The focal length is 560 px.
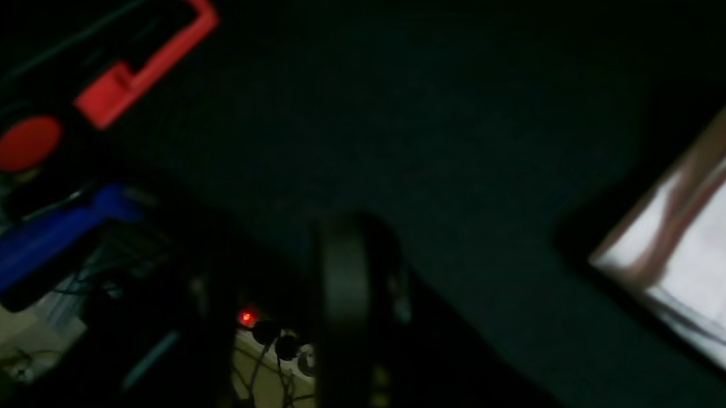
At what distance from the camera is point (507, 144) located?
19.3 cm

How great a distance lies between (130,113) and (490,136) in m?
0.123

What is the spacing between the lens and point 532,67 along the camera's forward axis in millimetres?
197

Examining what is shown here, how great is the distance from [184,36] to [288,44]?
1.39 inches

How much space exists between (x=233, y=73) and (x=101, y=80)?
0.144ft

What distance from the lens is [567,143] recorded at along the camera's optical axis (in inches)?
7.57

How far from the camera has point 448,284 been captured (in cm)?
18.6

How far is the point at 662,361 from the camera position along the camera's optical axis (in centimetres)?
18.0

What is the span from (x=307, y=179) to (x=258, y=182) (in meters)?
0.017

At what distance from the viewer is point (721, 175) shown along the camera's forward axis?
18.7 centimetres

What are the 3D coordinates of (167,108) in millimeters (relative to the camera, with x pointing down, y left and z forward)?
(-33, 69, 196)

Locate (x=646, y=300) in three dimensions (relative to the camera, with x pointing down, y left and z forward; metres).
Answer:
(0.030, -0.085, 0.180)

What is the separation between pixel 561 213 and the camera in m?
0.189

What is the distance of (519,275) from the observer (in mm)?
186

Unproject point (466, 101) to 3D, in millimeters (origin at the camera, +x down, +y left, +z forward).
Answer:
(-33, -33, 196)

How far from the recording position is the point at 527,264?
0.610 feet

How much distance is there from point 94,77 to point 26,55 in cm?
2.6

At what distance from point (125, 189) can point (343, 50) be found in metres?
0.092
